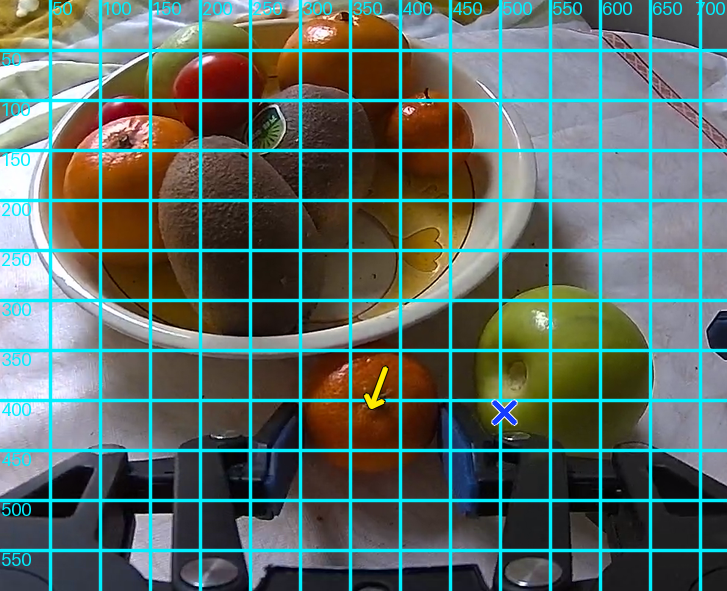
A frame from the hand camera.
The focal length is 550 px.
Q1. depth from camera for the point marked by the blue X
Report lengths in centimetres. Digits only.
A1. 14.5

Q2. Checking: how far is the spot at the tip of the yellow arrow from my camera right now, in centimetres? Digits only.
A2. 13.7

